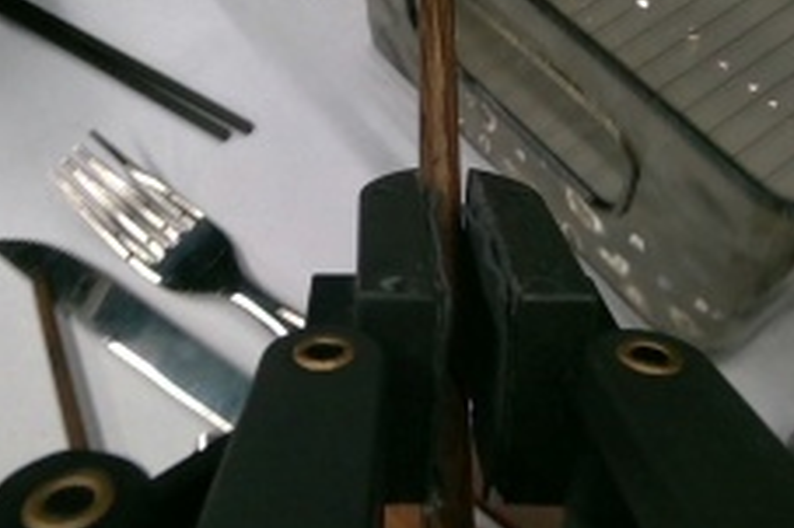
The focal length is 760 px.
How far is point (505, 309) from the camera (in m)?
0.076
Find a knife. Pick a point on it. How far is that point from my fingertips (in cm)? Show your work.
Where the fingertips would meet: pixel (426, 233), depth ≈ 11.2 cm
Knife: pixel (159, 351), depth ≈ 20.5 cm
Forward = object depth - fingertip depth = 20.5 - 11.2 = 9.3 cm
Right of the fingertips ≈ -6.5 cm
Down from the fingertips ≈ 3.9 cm
Total distance = √(forward² + right² + down²) = √(9.3² + (-6.5)² + 3.9²) = 12.0 cm
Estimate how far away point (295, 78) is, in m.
0.256
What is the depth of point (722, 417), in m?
0.062
